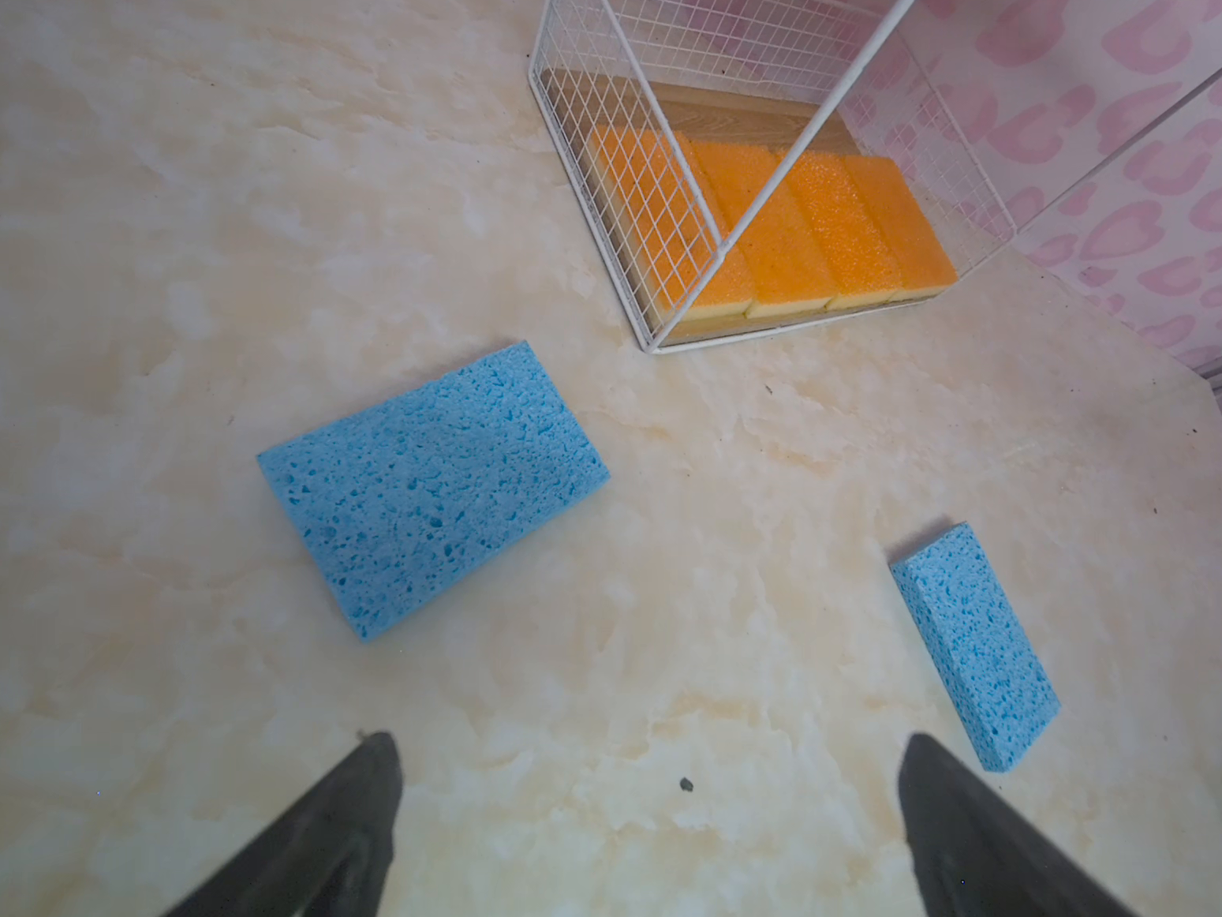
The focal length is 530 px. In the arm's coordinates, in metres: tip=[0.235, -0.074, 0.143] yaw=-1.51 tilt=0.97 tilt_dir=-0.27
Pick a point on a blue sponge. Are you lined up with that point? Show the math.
Blue sponge: pixel (420, 483)
Going straight down, the gripper lands at: (490, 745)
Offset right in the image ≈ -0.041 m
Offset up in the image ≈ 0.091 m
Image right, in the arm's axes = (cos(yaw), sin(yaw)) = (cos(-1.51), sin(-1.51)) = (0.061, -0.998)
Image up, in the arm's axes = (-sin(yaw), cos(yaw)) = (0.998, 0.061)
Move = offset right × image right + offset up × image up = -0.041 × (0.061, -0.998) + 0.091 × (0.998, 0.061) = (0.088, 0.046) m
Target = tip + move = (0.235, -0.074) + (0.088, 0.046) = (0.323, -0.028) m
Length of the move = √(0.088² + 0.046²) = 0.099 m
Lined up (within 0.02 m)? 0.099 ≥ 0.02, so no
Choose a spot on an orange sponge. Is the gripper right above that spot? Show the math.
Orange sponge: pixel (925, 266)
Going straight down, the gripper lands at: (490, 745)
Offset right in the image ≈ 0.290 m
Offset up in the image ≈ 0.308 m
Image right, in the arm's axes = (cos(yaw), sin(yaw)) = (cos(-1.51), sin(-1.51)) = (0.061, -0.998)
Image up, in the arm's axes = (-sin(yaw), cos(yaw)) = (0.998, 0.061)
Move = offset right × image right + offset up × image up = 0.290 × (0.061, -0.998) + 0.308 × (0.998, 0.061) = (0.325, -0.271) m
Target = tip + move = (0.235, -0.074) + (0.325, -0.271) = (0.560, -0.345) m
Length of the move = √(0.325² + (-0.271)²) = 0.423 m
Lined up (within 0.02 m)? 0.423 ≥ 0.02, so no
